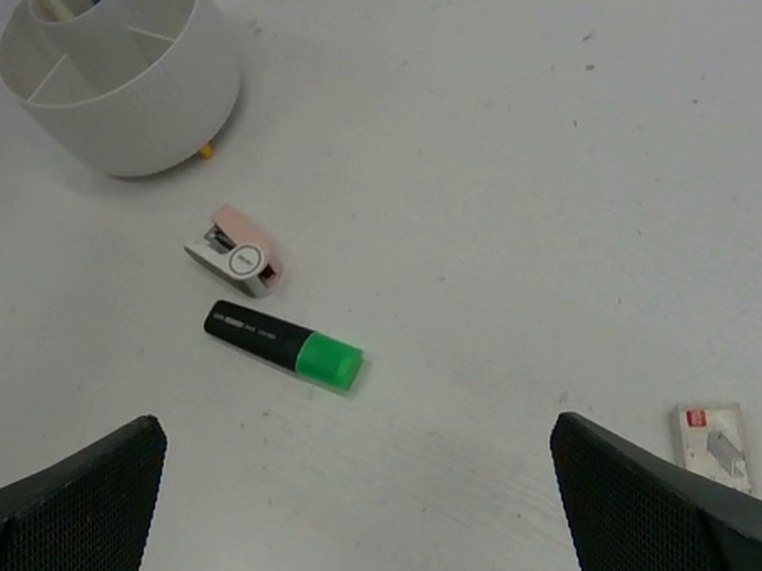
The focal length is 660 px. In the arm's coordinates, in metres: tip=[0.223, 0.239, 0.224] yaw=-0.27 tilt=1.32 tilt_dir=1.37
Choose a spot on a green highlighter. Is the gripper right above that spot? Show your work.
Green highlighter: pixel (286, 344)
Going straight down, the gripper lands at: (462, 541)
Gap right in the image ≈ -0.095 m
Gap up in the image ≈ 0.113 m
Image right, in the arm's axes = (cos(yaw), sin(yaw)) = (cos(-0.27), sin(-0.27)) = (0.964, -0.267)
Image up, in the arm's axes = (-sin(yaw), cos(yaw)) = (0.267, 0.964)
Move = gap right · image right + gap up · image up = -0.095 · (0.964, -0.267) + 0.113 · (0.267, 0.964) = (-0.061, 0.134) m
New position = tip + move = (0.223, 0.239) + (-0.061, 0.134) = (0.162, 0.373) m
Length of the move = √((-0.061)² + 0.134²) = 0.147 m
Lined up (within 0.02 m)? 0.147 ≥ 0.02, so no
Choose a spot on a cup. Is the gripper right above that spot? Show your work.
Cup: pixel (124, 69)
Going straight down, the gripper lands at: (462, 541)
Gap right in the image ≈ -0.195 m
Gap up in the image ≈ 0.293 m
Image right, in the arm's axes = (cos(yaw), sin(yaw)) = (cos(-0.27), sin(-0.27)) = (0.964, -0.267)
Image up, in the arm's axes = (-sin(yaw), cos(yaw)) = (0.267, 0.964)
Move = gap right · image right + gap up · image up = -0.195 · (0.964, -0.267) + 0.293 · (0.267, 0.964) = (-0.110, 0.335) m
New position = tip + move = (0.223, 0.239) + (-0.110, 0.335) = (0.113, 0.574) m
Length of the move = √((-0.110)² + 0.335²) = 0.353 m
Lined up (within 0.02 m)? 0.353 ≥ 0.02, so no
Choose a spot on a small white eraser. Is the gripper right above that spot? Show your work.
Small white eraser: pixel (714, 441)
Going straight down, the gripper lands at: (462, 541)
Gap right in the image ≈ 0.126 m
Gap up in the image ≈ 0.041 m
Image right, in the arm's axes = (cos(yaw), sin(yaw)) = (cos(-0.27), sin(-0.27)) = (0.964, -0.267)
Image up, in the arm's axes = (-sin(yaw), cos(yaw)) = (0.267, 0.964)
Move = gap right · image right + gap up · image up = 0.126 · (0.964, -0.267) + 0.041 · (0.267, 0.964) = (0.132, 0.006) m
New position = tip + move = (0.223, 0.239) + (0.132, 0.006) = (0.355, 0.245) m
Length of the move = √(0.132² + 0.006²) = 0.132 m
Lined up (within 0.02 m)? 0.132 ≥ 0.02, so no
